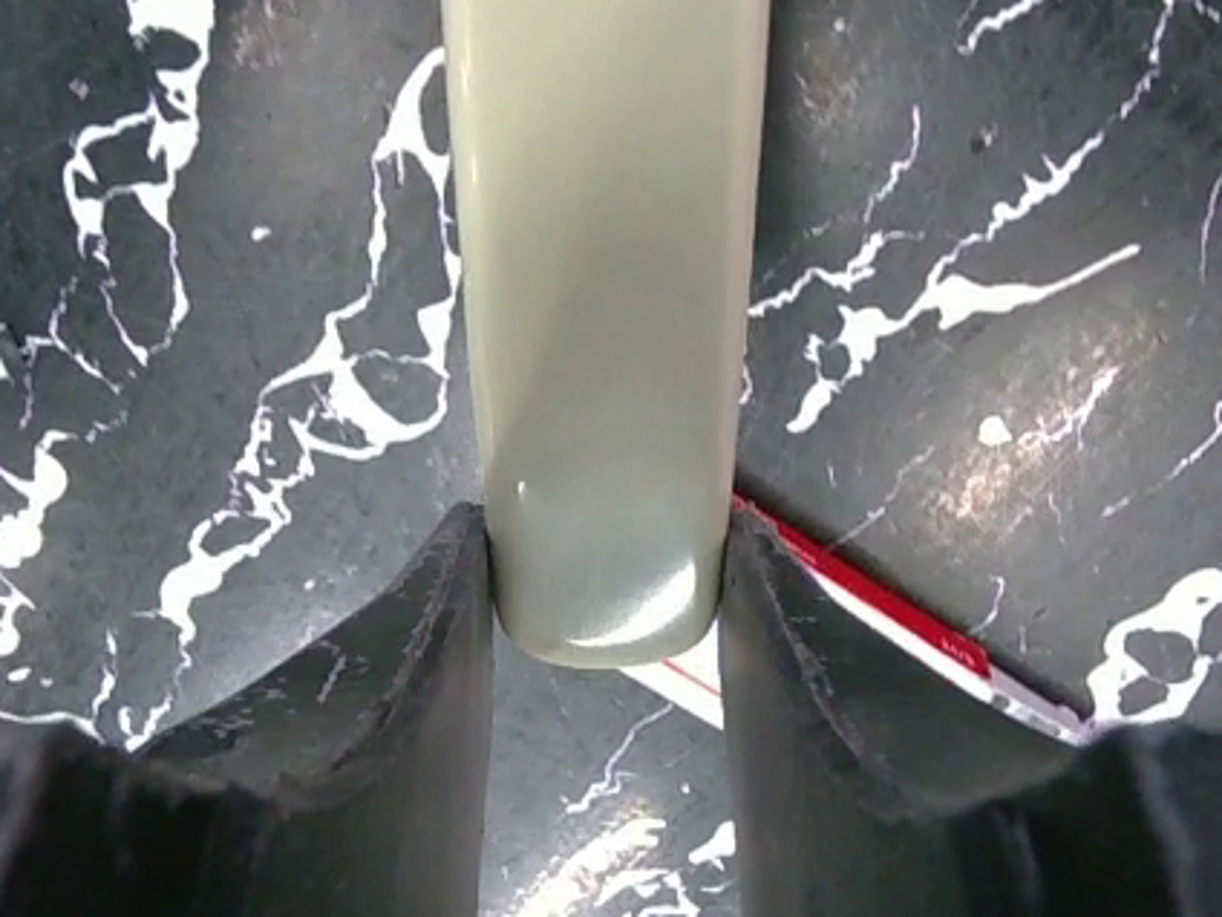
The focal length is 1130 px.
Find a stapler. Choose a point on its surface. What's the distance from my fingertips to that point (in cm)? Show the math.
Where the fingertips would meet: at (614, 537), depth ≈ 14.9 cm
Stapler: at (603, 122), depth ≈ 9.7 cm
Ahead = object depth - fingertip depth = 9.7 - 14.9 = -5.2 cm
Right of the fingertips ≈ 0.0 cm
Down from the fingertips ≈ -4.2 cm
Straight-line distance = √(ahead² + right² + down²) = √((-5.2)² + 0.0² + (-4.2)²) = 6.7 cm
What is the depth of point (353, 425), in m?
0.20
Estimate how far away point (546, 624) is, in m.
0.10
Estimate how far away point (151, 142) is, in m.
0.18
